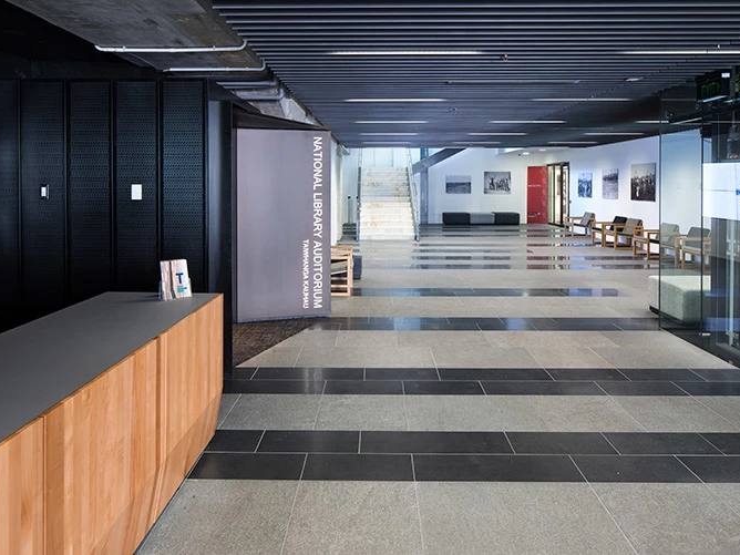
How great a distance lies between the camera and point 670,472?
402 cm

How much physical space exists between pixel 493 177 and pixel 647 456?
27.5 metres

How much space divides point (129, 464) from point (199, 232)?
3.26 m

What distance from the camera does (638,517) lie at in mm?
3446

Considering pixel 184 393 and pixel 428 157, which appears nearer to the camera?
pixel 184 393

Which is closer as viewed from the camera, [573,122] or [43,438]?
[43,438]

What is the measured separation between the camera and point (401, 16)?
5.53m

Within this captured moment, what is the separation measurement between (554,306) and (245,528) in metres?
7.15

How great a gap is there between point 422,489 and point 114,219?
360cm

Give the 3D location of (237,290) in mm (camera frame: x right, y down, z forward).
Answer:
(-1553, 156, 8621)

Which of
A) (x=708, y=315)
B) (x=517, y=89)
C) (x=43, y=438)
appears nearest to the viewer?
(x=43, y=438)

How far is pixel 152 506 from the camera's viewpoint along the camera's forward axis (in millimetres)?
3299

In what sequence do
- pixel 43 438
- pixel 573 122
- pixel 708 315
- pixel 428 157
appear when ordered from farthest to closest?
pixel 428 157 → pixel 573 122 → pixel 708 315 → pixel 43 438

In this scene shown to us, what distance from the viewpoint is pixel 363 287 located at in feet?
37.8

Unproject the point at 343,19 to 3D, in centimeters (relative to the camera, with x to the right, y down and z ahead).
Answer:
(-20, -198, 564)

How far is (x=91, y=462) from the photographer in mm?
2543

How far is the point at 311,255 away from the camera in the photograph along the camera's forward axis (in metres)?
8.77

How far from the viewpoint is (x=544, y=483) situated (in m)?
3.85

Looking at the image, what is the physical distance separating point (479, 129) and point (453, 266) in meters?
3.75

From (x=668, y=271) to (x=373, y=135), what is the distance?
37.9 ft

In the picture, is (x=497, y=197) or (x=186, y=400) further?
(x=497, y=197)

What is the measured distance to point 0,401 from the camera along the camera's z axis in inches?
93.2

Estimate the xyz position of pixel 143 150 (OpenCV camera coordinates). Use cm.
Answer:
(-182, -102, 591)
